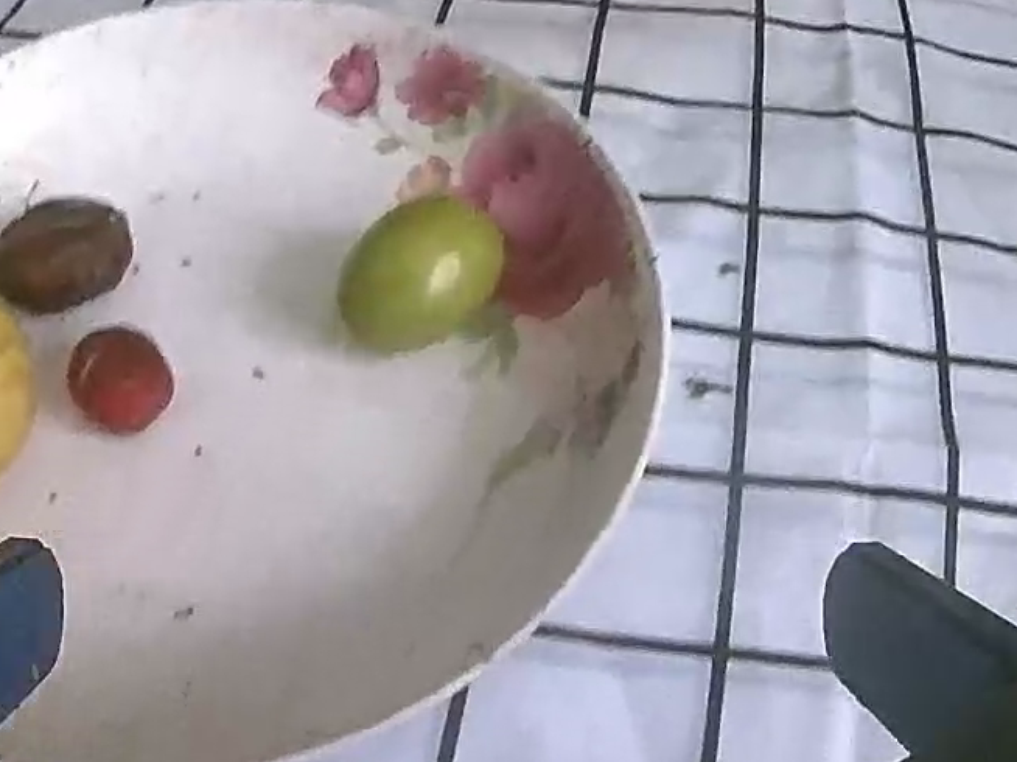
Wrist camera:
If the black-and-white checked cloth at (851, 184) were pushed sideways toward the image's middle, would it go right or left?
left
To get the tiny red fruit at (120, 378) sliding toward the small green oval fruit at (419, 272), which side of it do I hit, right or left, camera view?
left
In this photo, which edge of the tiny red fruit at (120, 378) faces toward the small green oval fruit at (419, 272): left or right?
right
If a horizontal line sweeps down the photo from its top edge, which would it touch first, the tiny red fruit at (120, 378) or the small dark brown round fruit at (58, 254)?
the small dark brown round fruit
